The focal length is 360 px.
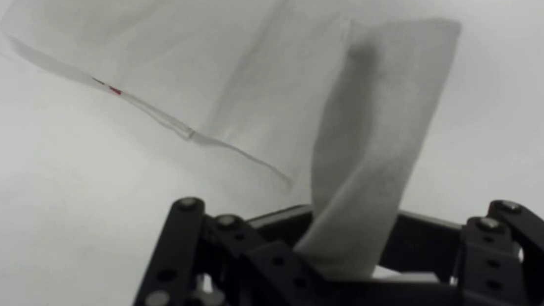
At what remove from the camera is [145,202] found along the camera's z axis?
330mm

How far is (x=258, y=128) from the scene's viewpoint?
319 mm

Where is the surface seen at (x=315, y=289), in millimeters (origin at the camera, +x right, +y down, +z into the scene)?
(10, 31, 83)

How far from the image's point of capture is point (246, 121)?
31.5 cm

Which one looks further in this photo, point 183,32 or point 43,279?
point 43,279

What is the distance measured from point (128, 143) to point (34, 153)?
0.255 feet

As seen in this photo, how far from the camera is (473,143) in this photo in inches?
14.38

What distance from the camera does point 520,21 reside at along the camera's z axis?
0.330 meters

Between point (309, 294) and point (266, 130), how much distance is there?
24.6 cm

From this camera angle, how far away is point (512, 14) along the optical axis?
1.072 feet

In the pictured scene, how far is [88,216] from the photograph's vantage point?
1.069 feet

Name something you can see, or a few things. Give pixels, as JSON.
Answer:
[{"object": "towel", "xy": [389, 105]}]

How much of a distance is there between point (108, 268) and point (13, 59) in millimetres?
202

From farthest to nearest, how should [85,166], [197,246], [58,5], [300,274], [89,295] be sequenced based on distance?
[89,295] > [85,166] > [58,5] > [197,246] > [300,274]

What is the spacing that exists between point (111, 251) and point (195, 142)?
135 mm

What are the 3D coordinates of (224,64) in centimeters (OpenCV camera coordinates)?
(-4.0, -7.3, 29.8)

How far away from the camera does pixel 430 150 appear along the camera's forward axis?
36.0 cm

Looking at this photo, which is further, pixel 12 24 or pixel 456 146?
pixel 456 146
